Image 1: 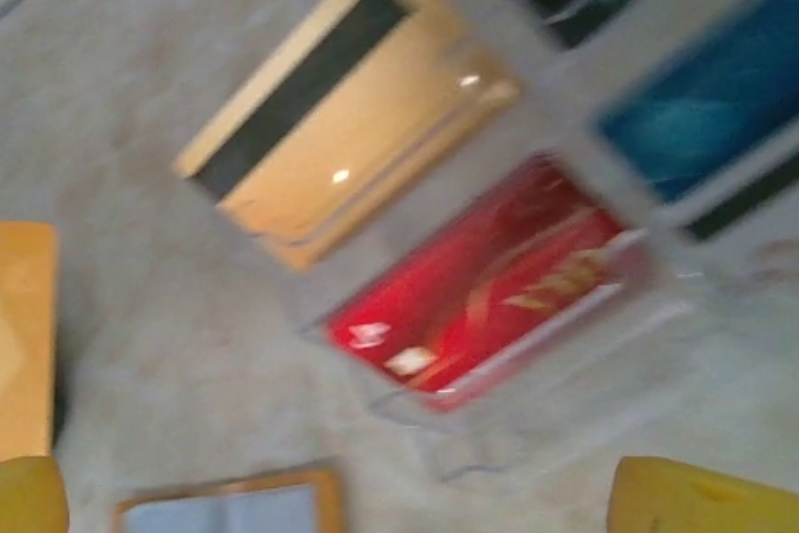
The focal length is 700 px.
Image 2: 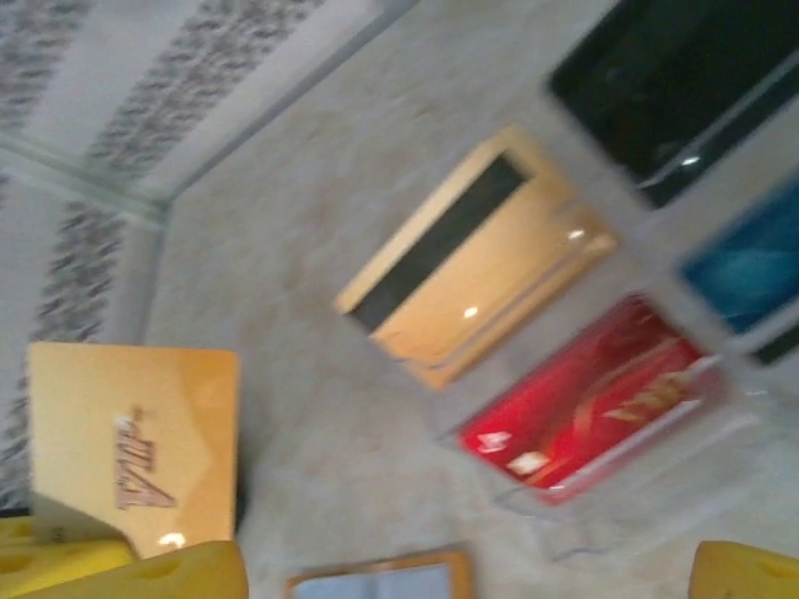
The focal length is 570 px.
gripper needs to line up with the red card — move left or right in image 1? right
